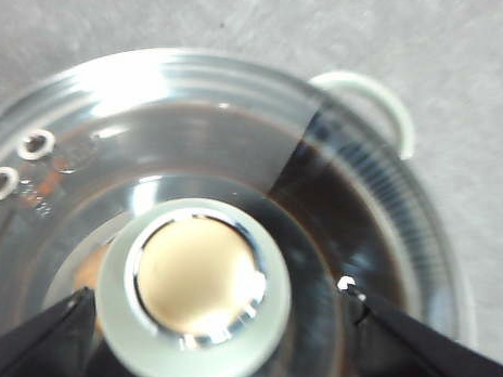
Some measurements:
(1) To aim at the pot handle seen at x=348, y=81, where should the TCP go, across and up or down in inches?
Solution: Right 2.8 in and up 1.5 in
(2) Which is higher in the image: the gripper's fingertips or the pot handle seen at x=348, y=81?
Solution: The pot handle seen at x=348, y=81
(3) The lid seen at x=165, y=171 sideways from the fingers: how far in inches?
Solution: Left 1.2 in
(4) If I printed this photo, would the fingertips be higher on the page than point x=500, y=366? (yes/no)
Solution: Yes
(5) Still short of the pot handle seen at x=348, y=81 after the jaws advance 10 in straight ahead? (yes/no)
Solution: No
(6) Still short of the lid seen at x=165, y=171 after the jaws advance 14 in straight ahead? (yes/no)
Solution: No
